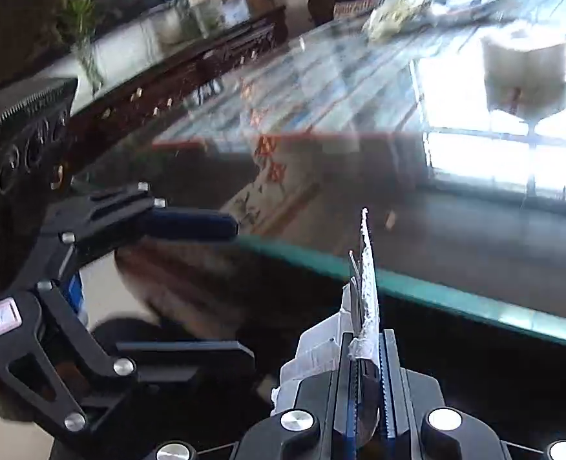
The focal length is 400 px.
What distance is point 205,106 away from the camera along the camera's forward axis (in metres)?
0.661

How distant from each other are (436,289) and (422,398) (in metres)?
0.120

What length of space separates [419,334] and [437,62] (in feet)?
1.459

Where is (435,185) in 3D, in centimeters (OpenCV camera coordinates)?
(10.9, -3.3, 27.0)

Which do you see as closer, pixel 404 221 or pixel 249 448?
pixel 249 448

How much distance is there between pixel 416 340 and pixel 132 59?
244.2cm

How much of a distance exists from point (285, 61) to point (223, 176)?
1.521 ft

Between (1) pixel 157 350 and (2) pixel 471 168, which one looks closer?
(1) pixel 157 350

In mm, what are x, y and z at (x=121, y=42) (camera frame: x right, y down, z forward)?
(-1010, -1096, 2048)

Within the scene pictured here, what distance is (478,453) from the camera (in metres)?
0.061

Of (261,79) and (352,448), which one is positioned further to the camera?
(261,79)

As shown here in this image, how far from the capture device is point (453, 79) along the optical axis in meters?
0.424

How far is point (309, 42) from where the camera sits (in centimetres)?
87.0

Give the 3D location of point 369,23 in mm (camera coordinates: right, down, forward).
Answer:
(154, -413, 700)

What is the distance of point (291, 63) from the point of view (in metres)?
0.726

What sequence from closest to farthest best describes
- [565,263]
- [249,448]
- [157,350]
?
1. [249,448]
2. [157,350]
3. [565,263]

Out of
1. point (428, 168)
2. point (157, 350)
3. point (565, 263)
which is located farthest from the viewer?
point (428, 168)

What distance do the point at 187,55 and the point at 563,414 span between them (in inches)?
74.88

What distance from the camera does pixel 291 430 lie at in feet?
0.251

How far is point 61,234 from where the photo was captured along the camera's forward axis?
7.85 inches

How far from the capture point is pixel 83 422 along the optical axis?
113 mm

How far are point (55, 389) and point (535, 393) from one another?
0.643 feet

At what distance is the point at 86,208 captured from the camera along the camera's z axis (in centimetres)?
22.6
